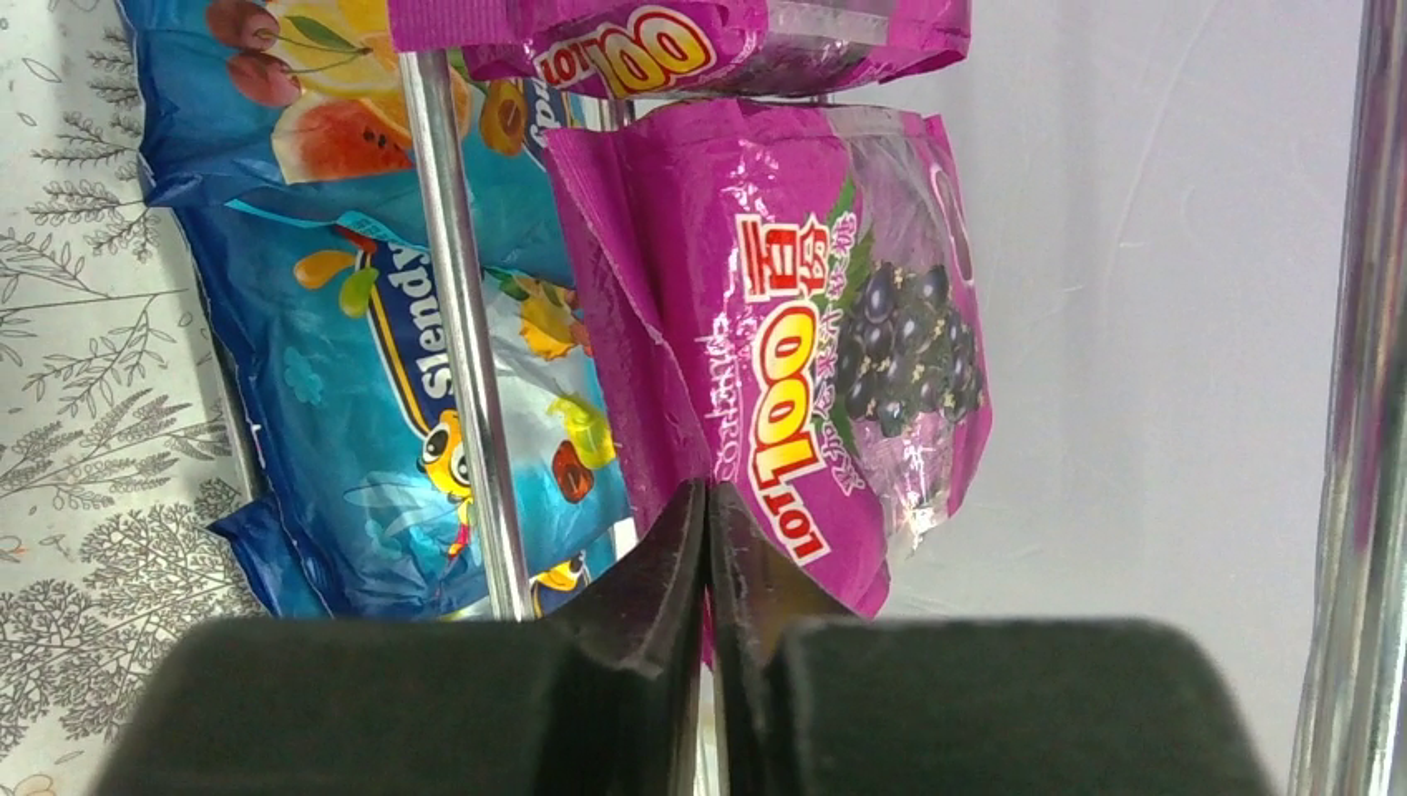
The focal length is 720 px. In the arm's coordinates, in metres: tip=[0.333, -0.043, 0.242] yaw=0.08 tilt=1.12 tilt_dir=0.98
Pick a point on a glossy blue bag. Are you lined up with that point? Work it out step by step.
Glossy blue bag: pixel (319, 294)
Spot straight below the gripper: (331, 433)
Offset right in the image ≈ 0.001 m
Offset up in the image ≈ 0.050 m
Image right, in the arm's axes = (cos(yaw), sin(yaw)) = (cos(0.08), sin(0.08)) = (0.997, 0.080)
Image up, in the arm's axes = (-sin(yaw), cos(yaw)) = (-0.080, 0.997)
Move = offset right * image right + offset up * image up = 0.001 * (0.997, 0.080) + 0.050 * (-0.080, 0.997) = (-0.003, 0.050) m
New position = tip + move = (0.333, -0.043) + (-0.003, 0.050) = (0.330, 0.007) m
Distance to move = sqrt((-0.003)^2 + 0.050^2) = 0.050 m
Lined up (within 0.02 m)? 0.050 >= 0.02, so no
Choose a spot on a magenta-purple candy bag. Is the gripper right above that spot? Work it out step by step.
Magenta-purple candy bag: pixel (764, 216)
Spot straight below the gripper: (331, 433)
Offset right in the image ≈ 0.012 m
Offset up in the image ≈ 0.057 m
Image right, in the arm's axes = (cos(yaw), sin(yaw)) = (cos(0.08), sin(0.08)) = (0.997, 0.080)
Image up, in the arm's axes = (-sin(yaw), cos(yaw)) = (-0.080, 0.997)
Move = offset right * image right + offset up * image up = 0.012 * (0.997, 0.080) + 0.057 * (-0.080, 0.997) = (0.007, 0.058) m
New position = tip + move = (0.333, -0.043) + (0.007, 0.058) = (0.340, 0.015) m
Distance to move = sqrt(0.007^2 + 0.058^2) = 0.058 m
Lined up (within 0.02 m)? 0.058 >= 0.02, so no
